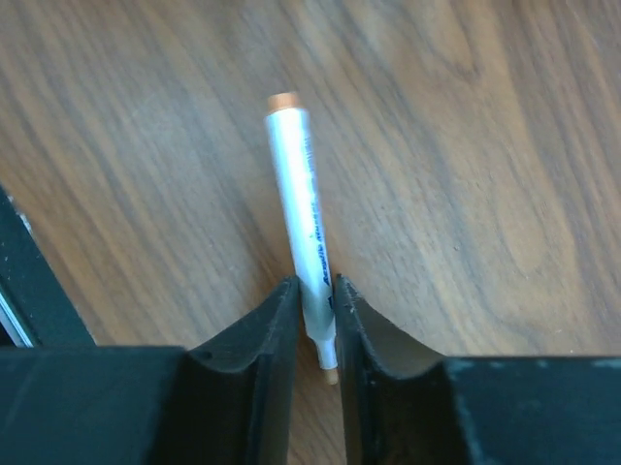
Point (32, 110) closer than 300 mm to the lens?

Yes

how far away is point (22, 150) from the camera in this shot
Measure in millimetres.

141

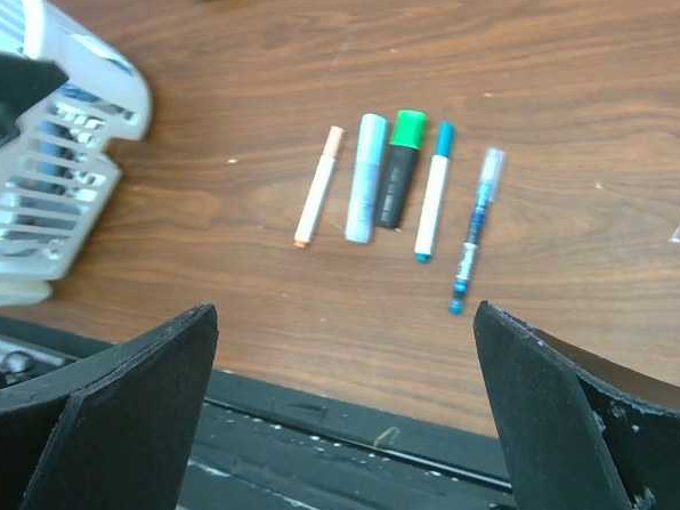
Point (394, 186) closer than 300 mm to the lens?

No

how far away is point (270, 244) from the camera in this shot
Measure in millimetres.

466

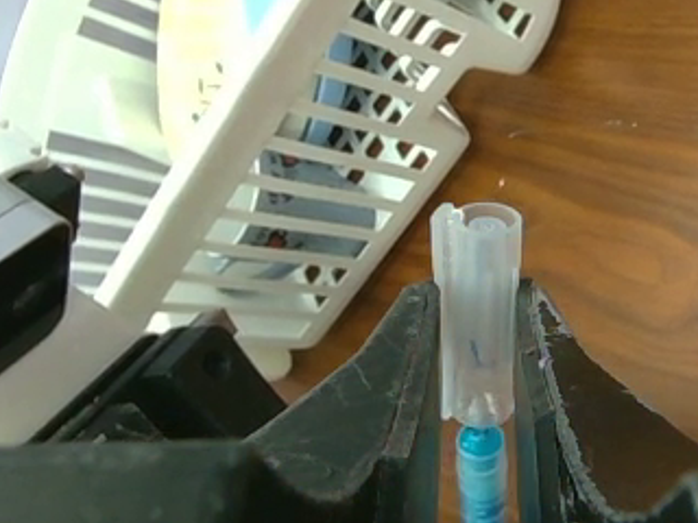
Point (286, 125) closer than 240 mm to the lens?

No

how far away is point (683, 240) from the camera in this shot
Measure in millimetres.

357

